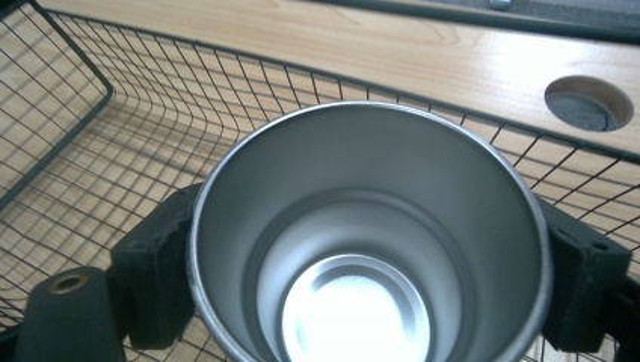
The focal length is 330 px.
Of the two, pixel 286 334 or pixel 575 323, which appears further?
pixel 286 334

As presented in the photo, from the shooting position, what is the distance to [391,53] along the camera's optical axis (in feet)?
0.847

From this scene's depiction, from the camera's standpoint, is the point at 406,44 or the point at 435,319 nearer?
the point at 435,319

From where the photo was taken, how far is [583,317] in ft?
0.210

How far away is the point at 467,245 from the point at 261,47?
0.249m

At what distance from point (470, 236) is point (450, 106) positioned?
57 millimetres

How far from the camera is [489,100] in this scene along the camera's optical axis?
22.4 cm

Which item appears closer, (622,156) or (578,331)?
(578,331)

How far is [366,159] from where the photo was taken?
97mm

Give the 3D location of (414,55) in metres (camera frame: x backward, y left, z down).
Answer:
(-0.255, -0.074, -0.098)

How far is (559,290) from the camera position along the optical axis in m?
0.067

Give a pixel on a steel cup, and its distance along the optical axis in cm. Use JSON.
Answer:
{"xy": [370, 242], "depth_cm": 11.2}

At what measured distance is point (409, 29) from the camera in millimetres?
273

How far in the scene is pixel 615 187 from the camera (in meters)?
0.183

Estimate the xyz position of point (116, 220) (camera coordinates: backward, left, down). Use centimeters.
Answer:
(-20.4, 12.7, 2.5)

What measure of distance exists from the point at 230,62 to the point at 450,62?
17.6 centimetres

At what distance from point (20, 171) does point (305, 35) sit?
0.784 feet

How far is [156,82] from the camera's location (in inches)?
10.62
